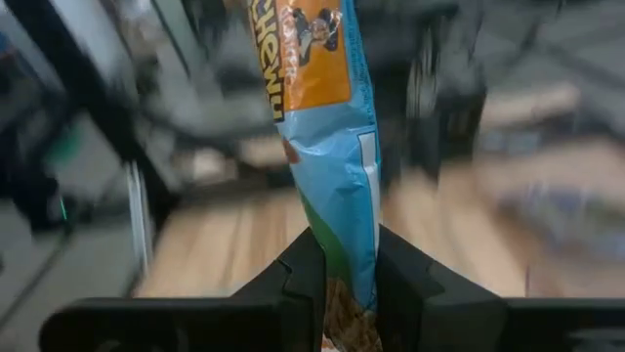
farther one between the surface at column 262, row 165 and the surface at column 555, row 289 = The surface at column 262, row 165.
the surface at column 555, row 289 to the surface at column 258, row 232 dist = 37.3 cm.
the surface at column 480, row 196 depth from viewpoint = 44.6 cm.
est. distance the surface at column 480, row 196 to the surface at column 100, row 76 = 54.4 cm.
